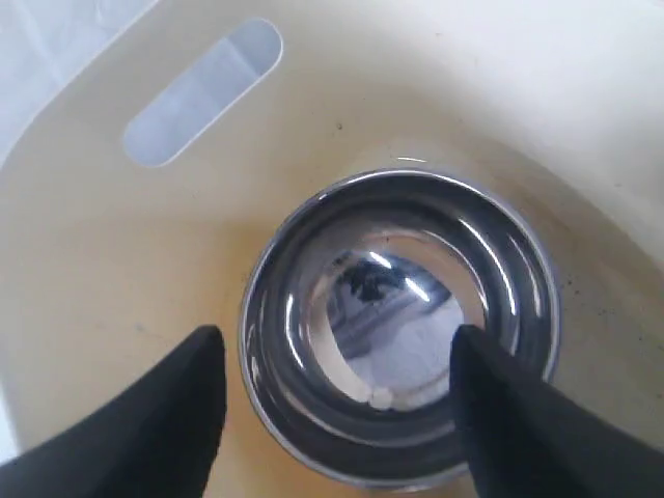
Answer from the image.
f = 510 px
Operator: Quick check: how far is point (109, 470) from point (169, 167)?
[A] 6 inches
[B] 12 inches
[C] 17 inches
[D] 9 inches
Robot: A
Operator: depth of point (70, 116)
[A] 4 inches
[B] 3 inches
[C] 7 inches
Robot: C
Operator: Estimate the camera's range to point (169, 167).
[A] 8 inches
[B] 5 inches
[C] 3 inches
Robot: A
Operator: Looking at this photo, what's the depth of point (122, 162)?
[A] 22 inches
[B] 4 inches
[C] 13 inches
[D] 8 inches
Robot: D
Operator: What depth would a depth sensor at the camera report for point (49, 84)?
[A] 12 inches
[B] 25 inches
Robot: A
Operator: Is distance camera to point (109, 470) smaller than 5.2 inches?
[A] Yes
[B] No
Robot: A
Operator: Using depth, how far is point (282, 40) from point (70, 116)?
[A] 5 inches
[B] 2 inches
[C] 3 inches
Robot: C
